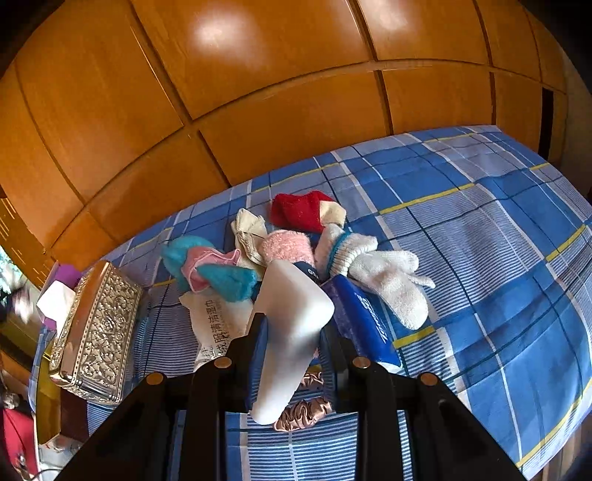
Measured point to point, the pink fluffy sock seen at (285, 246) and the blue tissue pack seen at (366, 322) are 11.0 cm apart.
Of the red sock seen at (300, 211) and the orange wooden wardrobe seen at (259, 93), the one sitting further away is the orange wooden wardrobe.
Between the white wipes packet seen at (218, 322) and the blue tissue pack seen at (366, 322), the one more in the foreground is the blue tissue pack.
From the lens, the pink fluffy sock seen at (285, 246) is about 21.5 cm away.
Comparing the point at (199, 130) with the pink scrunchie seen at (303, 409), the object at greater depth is the point at (199, 130).
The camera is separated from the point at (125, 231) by 51.0 cm.
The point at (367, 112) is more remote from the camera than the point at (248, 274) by 17.9 cm.
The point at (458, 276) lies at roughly 17.4 cm from the camera.
